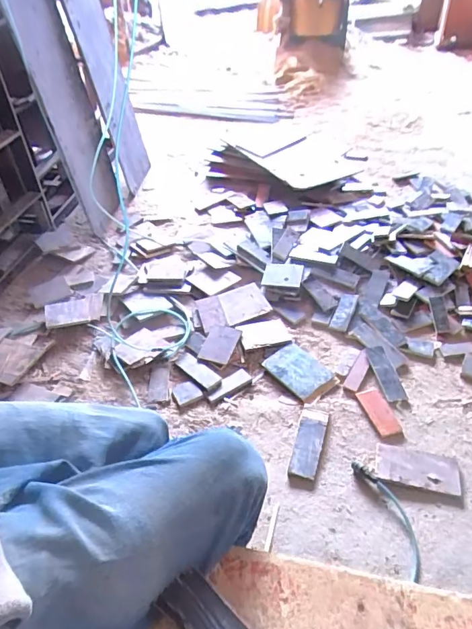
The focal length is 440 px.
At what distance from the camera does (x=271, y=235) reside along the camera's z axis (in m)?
1.899

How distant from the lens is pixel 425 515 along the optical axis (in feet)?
3.528

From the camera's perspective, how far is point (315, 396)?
1.356 meters

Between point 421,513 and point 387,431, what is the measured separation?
0.780 ft

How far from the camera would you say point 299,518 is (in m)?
1.103

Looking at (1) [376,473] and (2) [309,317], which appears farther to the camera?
(2) [309,317]

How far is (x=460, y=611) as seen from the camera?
39.5 centimetres

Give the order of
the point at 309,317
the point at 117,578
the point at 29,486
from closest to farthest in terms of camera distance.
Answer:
the point at 117,578 < the point at 29,486 < the point at 309,317

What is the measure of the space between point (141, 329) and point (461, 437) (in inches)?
42.52

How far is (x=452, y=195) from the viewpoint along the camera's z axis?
6.723 ft

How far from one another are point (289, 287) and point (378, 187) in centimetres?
91.3

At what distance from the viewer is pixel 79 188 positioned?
1.869 meters

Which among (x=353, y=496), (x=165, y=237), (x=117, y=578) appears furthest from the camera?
(x=165, y=237)

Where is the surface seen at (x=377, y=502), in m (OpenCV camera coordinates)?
(0.361, 0.479, 1.109)

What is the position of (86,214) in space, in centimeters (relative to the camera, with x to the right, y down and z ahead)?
(-68.6, -45.8, 199.5)

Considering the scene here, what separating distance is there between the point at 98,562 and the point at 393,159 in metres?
2.542

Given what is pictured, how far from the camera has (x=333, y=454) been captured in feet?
4.000

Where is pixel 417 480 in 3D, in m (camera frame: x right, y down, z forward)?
(0.475, 0.433, 1.137)

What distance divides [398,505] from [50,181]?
206.8 centimetres

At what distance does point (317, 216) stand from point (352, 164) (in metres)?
0.487

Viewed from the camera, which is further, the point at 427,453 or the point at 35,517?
the point at 427,453

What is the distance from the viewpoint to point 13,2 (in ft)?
4.217

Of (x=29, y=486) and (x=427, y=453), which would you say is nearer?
(x=29, y=486)
